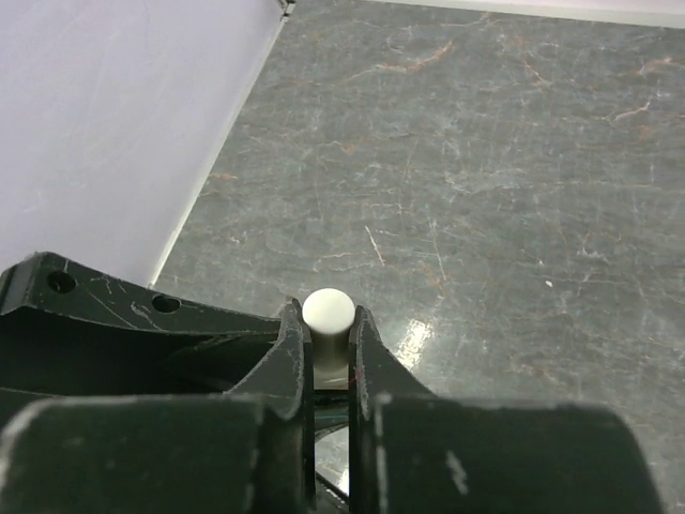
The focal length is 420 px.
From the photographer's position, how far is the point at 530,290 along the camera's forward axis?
0.50m

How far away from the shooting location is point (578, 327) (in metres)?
0.47

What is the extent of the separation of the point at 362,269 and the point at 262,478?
56.6 cm

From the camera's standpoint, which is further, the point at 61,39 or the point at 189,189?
the point at 189,189

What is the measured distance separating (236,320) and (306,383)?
0.264 ft

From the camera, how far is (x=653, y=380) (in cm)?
43.3

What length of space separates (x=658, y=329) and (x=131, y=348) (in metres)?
0.51

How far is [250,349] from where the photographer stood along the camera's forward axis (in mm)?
161

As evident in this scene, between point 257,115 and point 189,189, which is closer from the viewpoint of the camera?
point 257,115

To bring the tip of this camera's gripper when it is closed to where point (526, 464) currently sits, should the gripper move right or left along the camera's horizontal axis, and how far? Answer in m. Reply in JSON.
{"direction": "right", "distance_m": 0.016}

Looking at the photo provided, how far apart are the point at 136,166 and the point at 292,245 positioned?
13.04 inches

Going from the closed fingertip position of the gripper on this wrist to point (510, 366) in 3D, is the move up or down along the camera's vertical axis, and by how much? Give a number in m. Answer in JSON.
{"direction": "down", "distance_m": 0.108}

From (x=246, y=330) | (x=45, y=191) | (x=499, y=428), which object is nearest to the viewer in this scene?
(x=499, y=428)

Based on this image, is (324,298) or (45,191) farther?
(45,191)

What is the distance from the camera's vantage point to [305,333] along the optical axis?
11.7 cm

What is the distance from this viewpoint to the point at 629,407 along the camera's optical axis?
0.44 metres

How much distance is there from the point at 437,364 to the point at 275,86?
0.57 metres

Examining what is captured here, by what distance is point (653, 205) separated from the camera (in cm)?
47.1

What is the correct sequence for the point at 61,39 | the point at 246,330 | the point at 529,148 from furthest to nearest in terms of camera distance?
the point at 61,39 > the point at 529,148 > the point at 246,330

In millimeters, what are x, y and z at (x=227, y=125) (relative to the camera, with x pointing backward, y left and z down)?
(-805, 218, -255)

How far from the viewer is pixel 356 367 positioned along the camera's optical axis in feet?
0.31

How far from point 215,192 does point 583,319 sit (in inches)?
24.26

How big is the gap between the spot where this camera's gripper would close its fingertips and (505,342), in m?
0.41

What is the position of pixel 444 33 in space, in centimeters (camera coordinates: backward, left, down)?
(-64.3, -16.1, -34.7)

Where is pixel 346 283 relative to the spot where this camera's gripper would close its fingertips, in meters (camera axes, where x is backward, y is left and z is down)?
(-0.462, -0.010, 0.016)

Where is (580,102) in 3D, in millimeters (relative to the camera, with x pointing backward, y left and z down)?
(-533, -308, -200)

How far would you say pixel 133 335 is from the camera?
14.2cm
